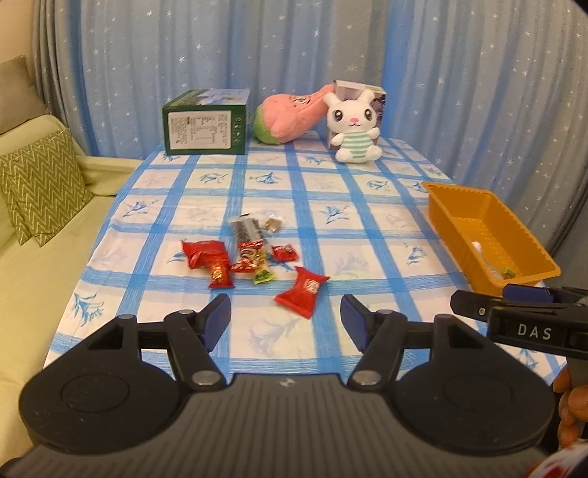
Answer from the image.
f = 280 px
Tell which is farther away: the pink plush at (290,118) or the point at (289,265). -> the pink plush at (290,118)
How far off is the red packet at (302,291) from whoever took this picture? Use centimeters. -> 31.7 centimeters
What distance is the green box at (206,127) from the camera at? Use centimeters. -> 59.8 centimeters
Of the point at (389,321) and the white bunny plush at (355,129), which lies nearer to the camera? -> the point at (389,321)
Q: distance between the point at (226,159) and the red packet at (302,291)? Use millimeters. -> 422 millimeters
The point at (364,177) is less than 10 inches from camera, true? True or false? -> false
